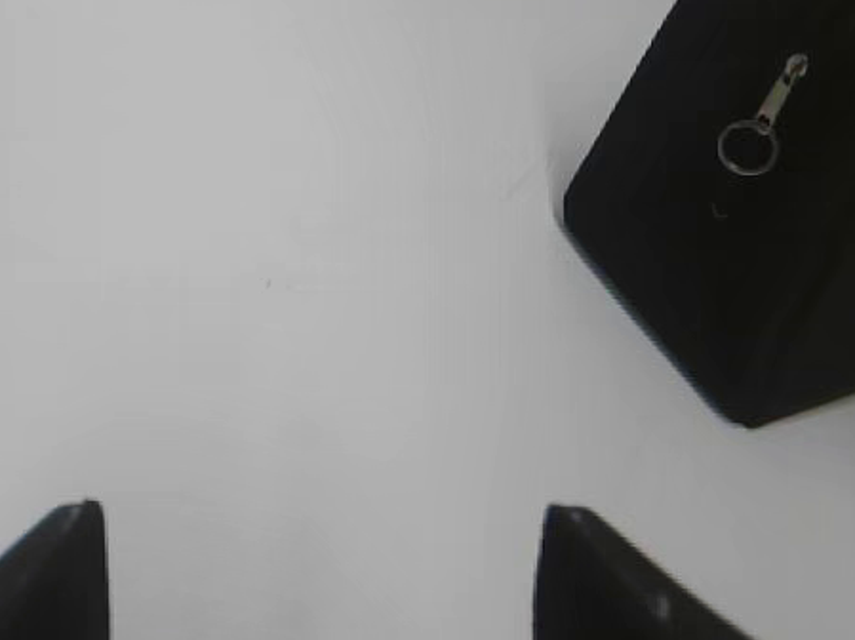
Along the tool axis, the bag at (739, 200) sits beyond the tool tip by 297 mm.
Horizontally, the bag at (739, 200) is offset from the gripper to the right.
